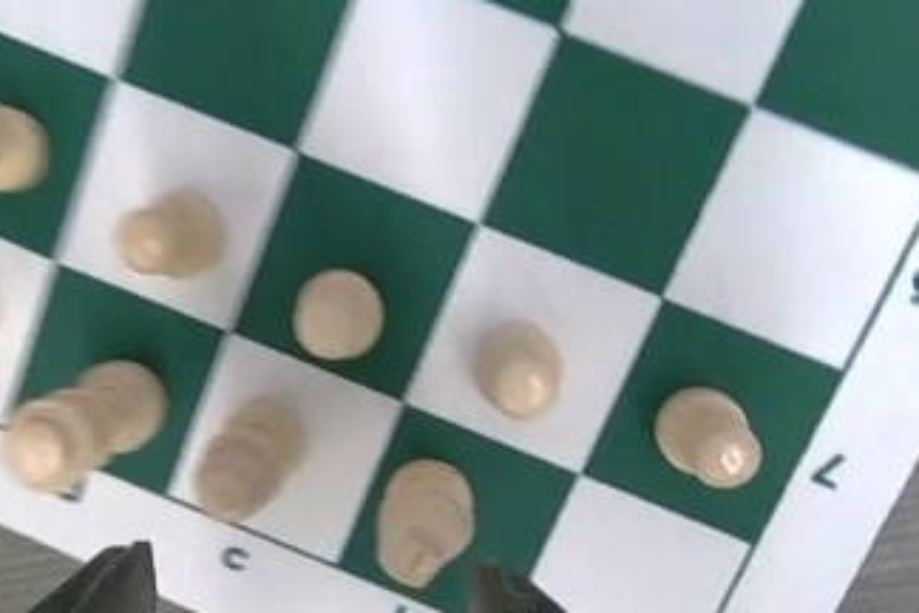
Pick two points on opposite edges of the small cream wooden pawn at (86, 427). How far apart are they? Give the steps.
True size ~ 1.4 cm
Endpoints: (64, 390), (106, 460)
Size in the image = sqrt((106 - 64)**2 + (460 - 390)**2) = 82 px
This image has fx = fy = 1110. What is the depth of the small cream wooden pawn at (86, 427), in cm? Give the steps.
Distance from the camera = focal length * true size / size in the image = 1110 * 1.4 / 82 = 19.0 cm
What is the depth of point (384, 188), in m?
0.208
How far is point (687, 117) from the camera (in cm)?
19.9
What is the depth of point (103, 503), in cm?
22.9
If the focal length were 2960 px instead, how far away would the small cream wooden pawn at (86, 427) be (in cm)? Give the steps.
Distance from the camera = focal length * true size / size in the image = 2960 * 1.4 / 82 = 50.5 cm
